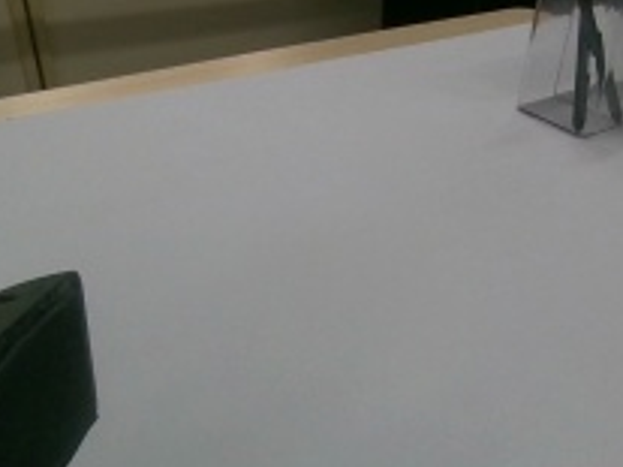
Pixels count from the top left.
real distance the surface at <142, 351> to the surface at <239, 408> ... 2 inches
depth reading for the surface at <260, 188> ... 13 inches
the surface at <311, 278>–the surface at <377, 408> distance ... 3 inches
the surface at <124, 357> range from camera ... 9 inches
